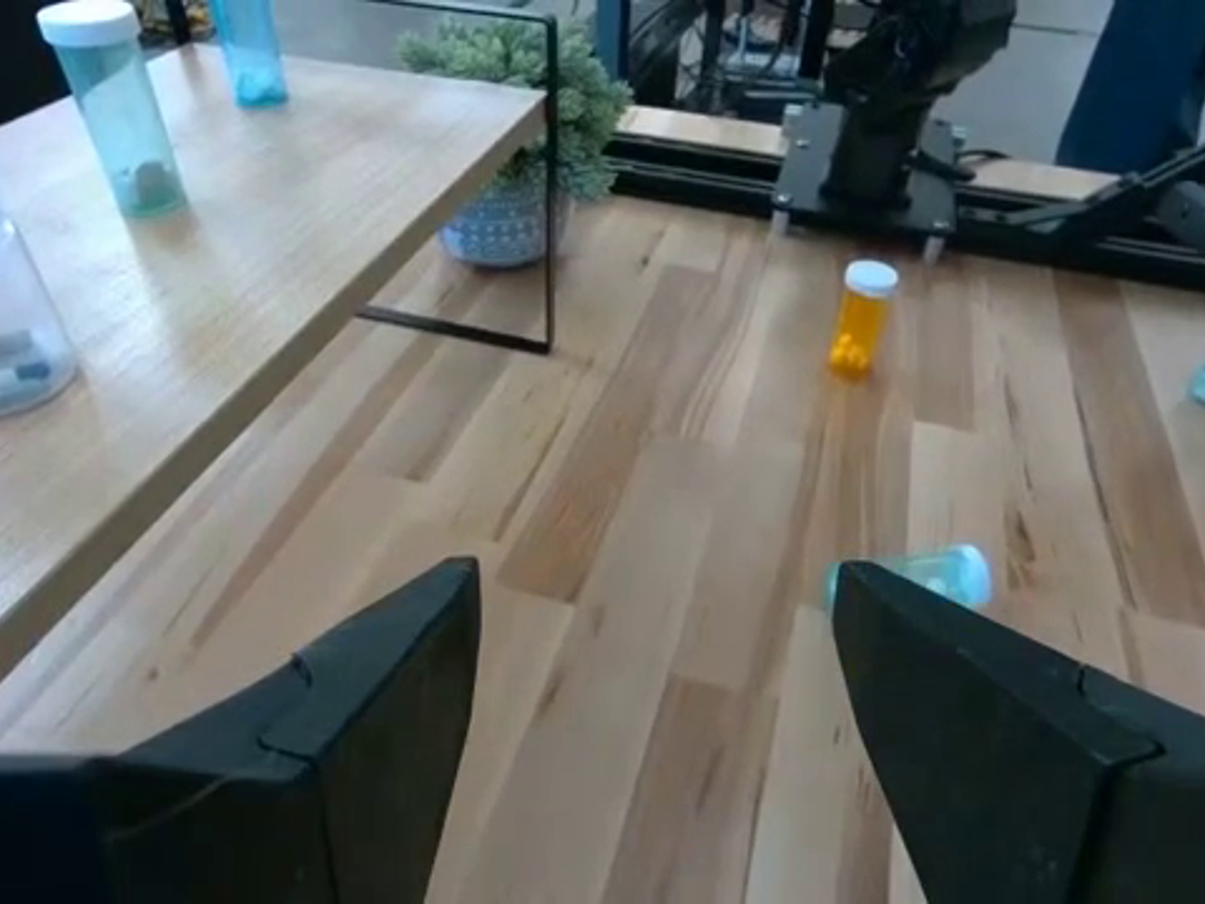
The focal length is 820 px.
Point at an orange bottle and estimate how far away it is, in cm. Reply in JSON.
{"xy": [872, 277], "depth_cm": 42.9}
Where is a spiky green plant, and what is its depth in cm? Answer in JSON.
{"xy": [490, 51], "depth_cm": 45.5}
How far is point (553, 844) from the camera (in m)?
0.270
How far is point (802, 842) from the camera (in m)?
0.272
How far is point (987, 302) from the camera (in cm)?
52.6
